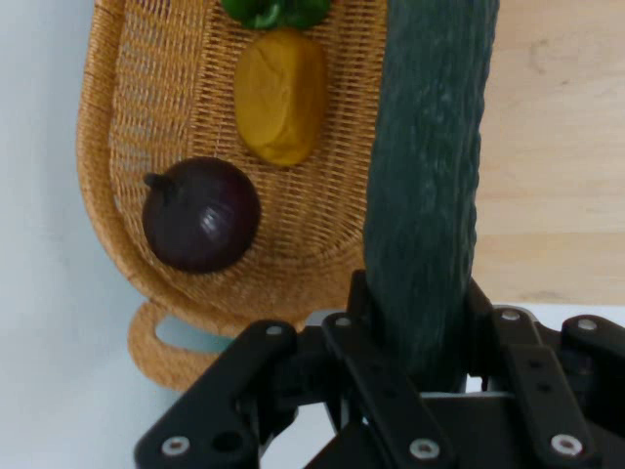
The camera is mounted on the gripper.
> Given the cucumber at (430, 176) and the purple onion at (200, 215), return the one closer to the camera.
cucumber
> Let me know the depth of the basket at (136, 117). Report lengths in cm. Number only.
43.9
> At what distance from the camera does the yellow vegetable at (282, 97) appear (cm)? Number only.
37.7
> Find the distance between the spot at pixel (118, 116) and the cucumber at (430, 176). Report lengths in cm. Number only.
33.3
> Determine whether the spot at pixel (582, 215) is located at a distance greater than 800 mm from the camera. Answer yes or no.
no
